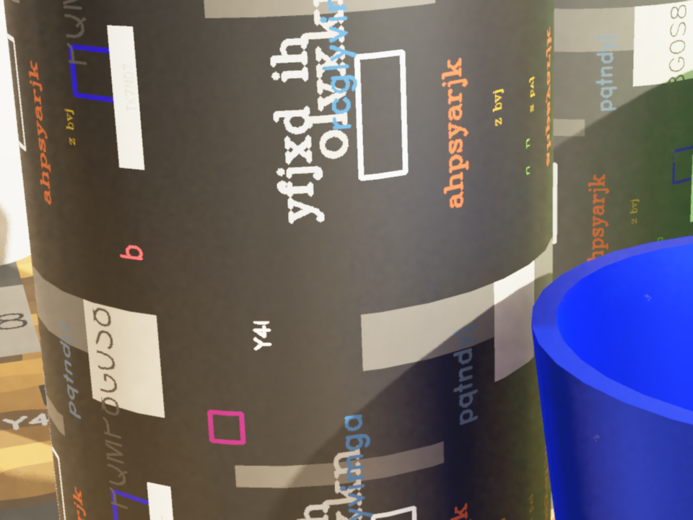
Give me the depth of pixel 587,58. (in centimetres) about 39.3 cm
What depth does the camera see pixel 686,178 at, in centimetres? about 41.1 cm
Give me the range from the camera to pixel 112,175. (in centimetres) about 18.6 cm
